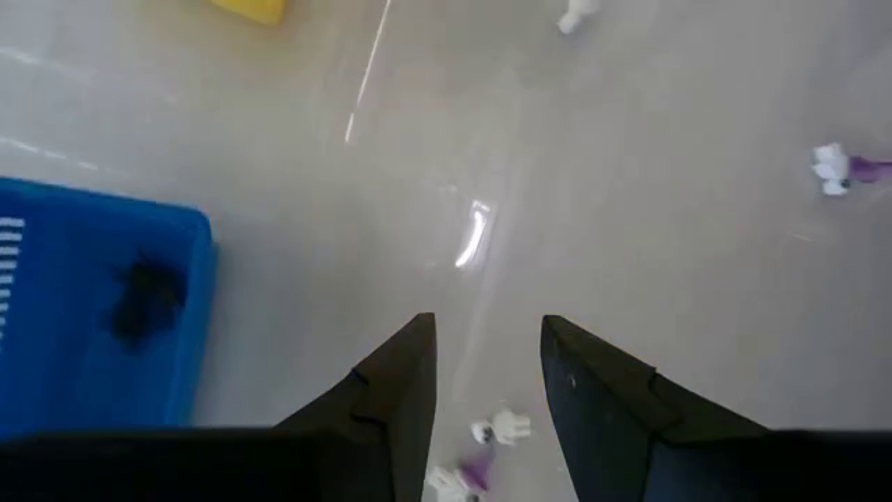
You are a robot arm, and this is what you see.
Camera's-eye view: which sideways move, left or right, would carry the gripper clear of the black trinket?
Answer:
right
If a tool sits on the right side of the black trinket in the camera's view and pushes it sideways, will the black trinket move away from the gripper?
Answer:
yes
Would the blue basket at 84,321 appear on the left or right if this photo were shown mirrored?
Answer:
right
